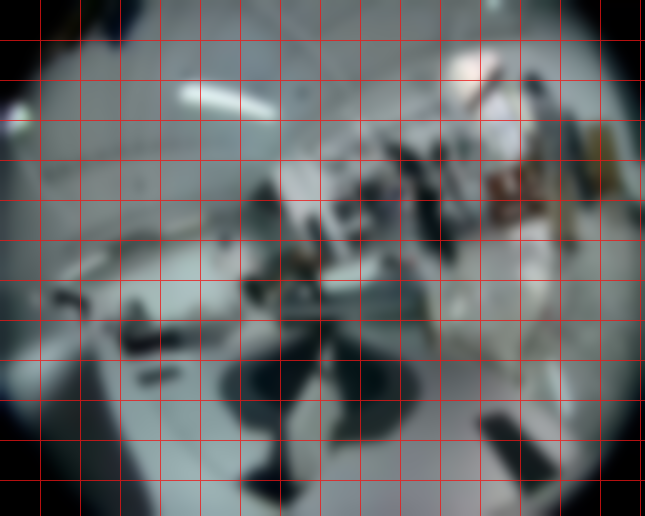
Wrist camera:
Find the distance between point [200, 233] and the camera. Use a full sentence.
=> Seen from the camera, point [200, 233] lies at a depth of 3.97 m.
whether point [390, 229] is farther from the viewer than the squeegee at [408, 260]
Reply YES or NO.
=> YES
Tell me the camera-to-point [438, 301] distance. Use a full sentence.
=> Point [438, 301] lies at roughly 1.11 m from the camera.
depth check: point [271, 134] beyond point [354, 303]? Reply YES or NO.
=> YES
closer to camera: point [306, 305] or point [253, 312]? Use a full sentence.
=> Between point [253, 312] and point [306, 305], the nearer to the camera turns out to be point [306, 305].
